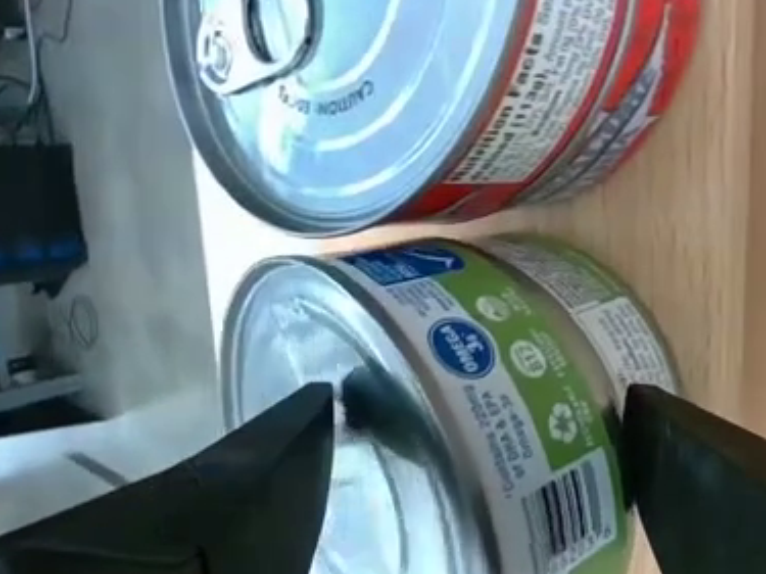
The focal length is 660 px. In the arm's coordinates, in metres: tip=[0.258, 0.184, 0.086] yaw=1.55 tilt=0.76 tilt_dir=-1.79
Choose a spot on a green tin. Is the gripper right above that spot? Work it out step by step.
Green tin: at (440, 442)
Spot straight below the gripper: (485, 410)
Gap right in the image ≈ 0.006 m (as if seen from straight overhead; perspective puts the point's pixel left of the landing spot)
Gap up in the image ≈ 0.002 m
Image right, in the arm's axes = (cos(yaw), sin(yaw)) = (cos(1.55), sin(1.55)) = (0.021, 1.000)
Image up, in the arm's axes = (-sin(yaw), cos(yaw)) = (-1.000, 0.021)
Move = gap right × image right + gap up × image up = 0.006 × (0.021, 1.000) + 0.002 × (-1.000, 0.021) = (-0.002, 0.006) m
New position = tip + move = (0.258, 0.184) + (-0.002, 0.006) = (0.256, 0.190) m
Distance to move = √((-0.002)² + 0.006²) = 0.006 m
Lined up (within 0.02 m)? 0.006 < 0.02, so yes
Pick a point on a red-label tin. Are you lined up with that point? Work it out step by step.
Red-label tin: at (419, 66)
Spot straight below the gripper: (485, 410)
Gap right in the image ≈ -0.003 m
Gap up in the image ≈ 0.053 m
Image right, in the arm's axes = (cos(yaw), sin(yaw)) = (cos(1.55), sin(1.55)) = (0.021, 1.000)
Image up, in the arm's axes = (-sin(yaw), cos(yaw)) = (-1.000, 0.021)
Move = gap right × image right + gap up × image up = -0.003 × (0.021, 1.000) + 0.053 × (-1.000, 0.021) = (-0.053, -0.002) m
New position = tip + move = (0.258, 0.184) + (-0.053, -0.002) = (0.205, 0.182) m
Distance to move = √((-0.053)² + (-0.002)²) = 0.053 m
Lined up (within 0.02 m)? 0.053 ≥ 0.02, so no
